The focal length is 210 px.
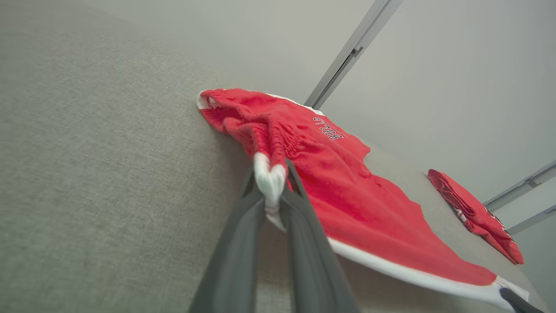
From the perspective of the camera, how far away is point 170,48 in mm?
328

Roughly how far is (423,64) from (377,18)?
0.717 feet

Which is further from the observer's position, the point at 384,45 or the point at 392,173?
the point at 384,45

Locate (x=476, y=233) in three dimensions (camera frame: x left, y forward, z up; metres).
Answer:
(-0.388, 0.405, -0.168)

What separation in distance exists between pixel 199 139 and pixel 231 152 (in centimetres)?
3.4

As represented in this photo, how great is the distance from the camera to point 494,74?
26.37 inches

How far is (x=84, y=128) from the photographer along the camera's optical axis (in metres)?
0.161

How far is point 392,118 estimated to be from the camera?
2.588 ft

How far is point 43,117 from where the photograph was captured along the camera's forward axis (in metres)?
0.151

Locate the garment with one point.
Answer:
(322, 131)

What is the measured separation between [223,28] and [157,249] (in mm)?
648

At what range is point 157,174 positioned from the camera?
0.165m

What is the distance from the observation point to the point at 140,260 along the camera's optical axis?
4.93 inches

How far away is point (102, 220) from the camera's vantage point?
0.129 m

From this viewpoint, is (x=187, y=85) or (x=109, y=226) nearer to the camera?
(x=109, y=226)

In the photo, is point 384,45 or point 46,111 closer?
point 46,111

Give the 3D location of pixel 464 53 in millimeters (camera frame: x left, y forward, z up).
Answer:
(-570, 639, 295)

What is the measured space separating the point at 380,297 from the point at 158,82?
318mm
